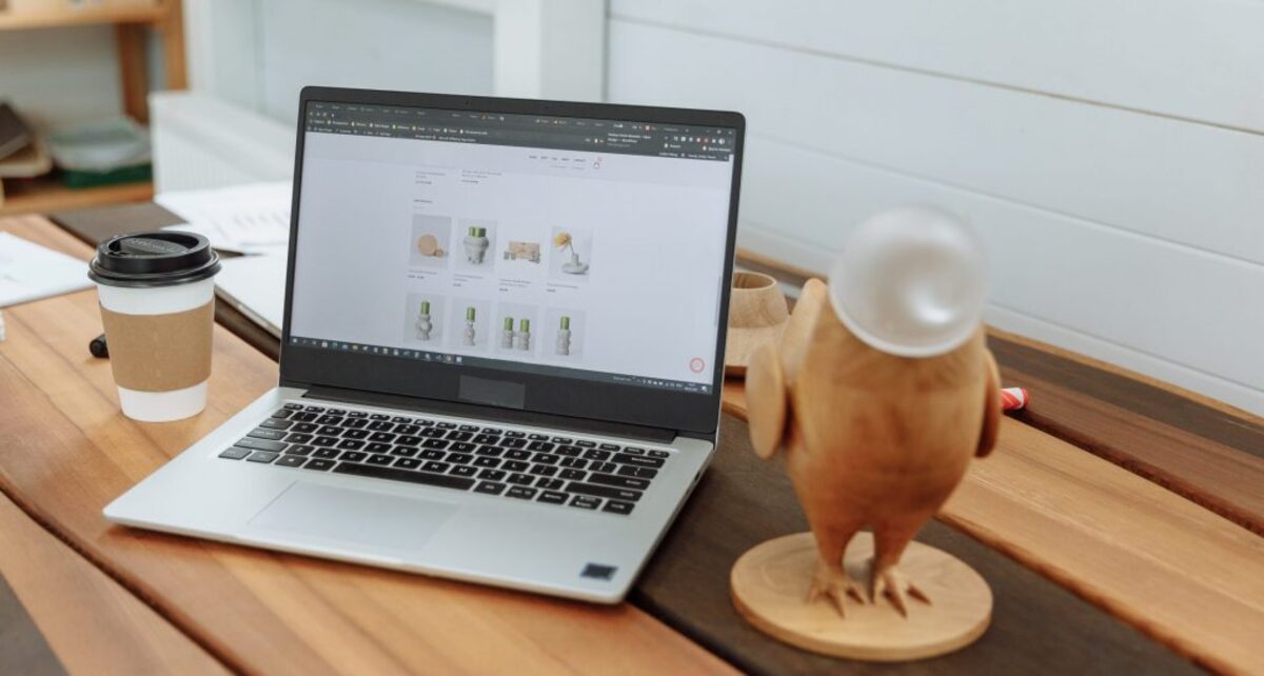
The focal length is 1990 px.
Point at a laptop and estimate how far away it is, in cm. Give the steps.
Position in the image: (485, 345)
Endpoints: (236, 542), (742, 118)
Span in pixels = sqrt((742 - 236)**2 + (542 - 118)**2) = 660 px
Physical span ~ 41.6 cm
Distance from the camera = focal length * physical span / span in pixels = 1990 * 41.6 / 660 = 125.4 cm
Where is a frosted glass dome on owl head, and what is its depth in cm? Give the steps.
Position in the image: (910, 282)
Endpoints: (829, 292), (986, 273)
Span in pixels = sqrt((986 - 829)**2 + (292 - 273)**2) = 158 px
Physical span ~ 7.7 cm
Distance from the camera = focal length * physical span / span in pixels = 1990 * 7.7 / 158 = 97.0 cm
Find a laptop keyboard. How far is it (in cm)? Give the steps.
Position in the image: (455, 456)
Endpoints: (228, 449), (652, 479)
Span in pixels = sqrt((652 - 228)**2 + (479 - 449)**2) = 425 px
Physical span ~ 25.9 cm
Distance from the camera = focal length * physical span / span in pixels = 1990 * 25.9 / 425 = 121.3 cm
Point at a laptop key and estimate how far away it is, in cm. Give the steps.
Position in the image: (405, 475)
Endpoints: (334, 468), (473, 484)
Span in pixels = sqrt((473 - 334)**2 + (484 - 468)**2) = 140 px
Physical span ~ 8.3 cm
Distance from the camera = focal length * physical span / span in pixels = 1990 * 8.3 / 140 = 118.0 cm
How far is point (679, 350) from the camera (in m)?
1.243
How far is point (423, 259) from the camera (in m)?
1.290
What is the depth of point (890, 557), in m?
1.063
